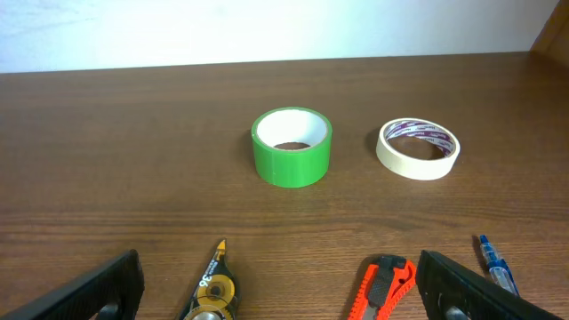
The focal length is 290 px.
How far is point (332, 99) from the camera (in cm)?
47.2
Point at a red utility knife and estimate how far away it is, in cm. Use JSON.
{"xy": [388, 283], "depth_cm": 22.6}
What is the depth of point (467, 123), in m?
0.410
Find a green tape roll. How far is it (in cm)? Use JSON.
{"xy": [289, 168], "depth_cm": 30.3}
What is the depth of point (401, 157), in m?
0.320
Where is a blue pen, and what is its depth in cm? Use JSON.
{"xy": [500, 272], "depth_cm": 23.3}
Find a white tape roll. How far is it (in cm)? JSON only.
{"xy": [418, 169], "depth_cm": 31.8}
